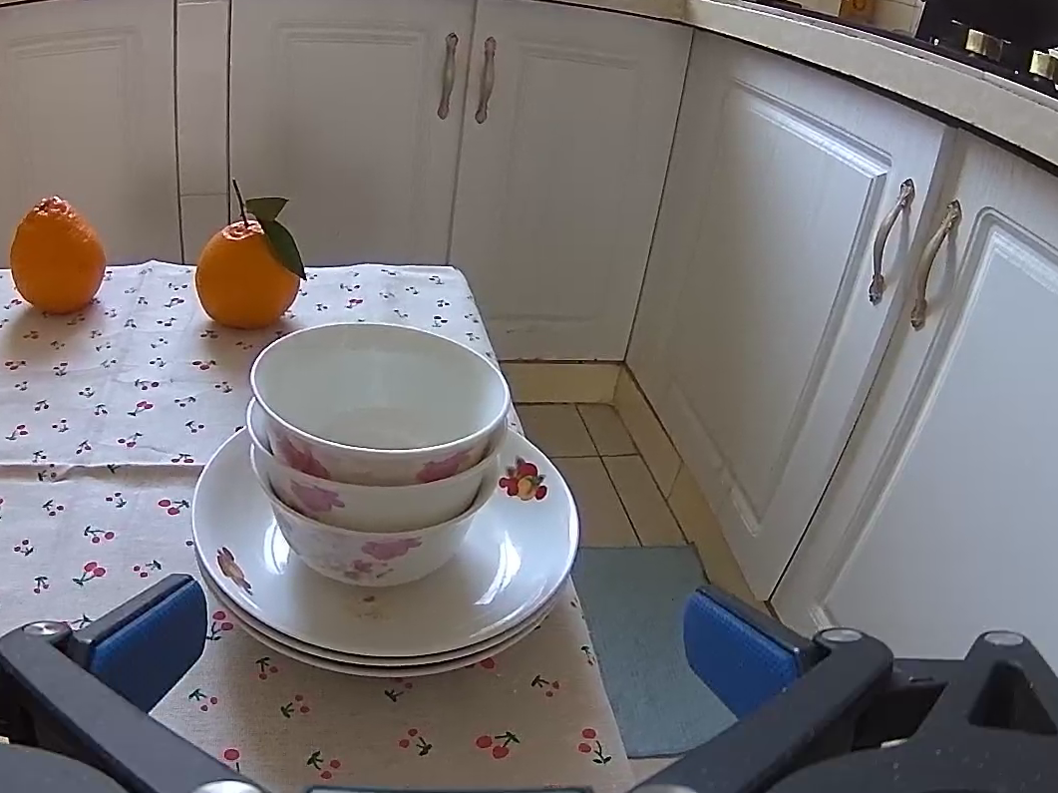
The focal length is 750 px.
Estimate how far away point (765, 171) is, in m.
0.925
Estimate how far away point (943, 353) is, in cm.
62.9
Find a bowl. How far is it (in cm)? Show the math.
Position in the image: (359, 403)
Endpoints: (259, 403), (509, 403)
Span in the image = 509 - 259 = 250 px
Real span ≈ 10.5 cm
Distance = focal length × real span / span in the image = 750 × 10.5 / 250 = 31.5 cm
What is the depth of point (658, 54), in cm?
110.0
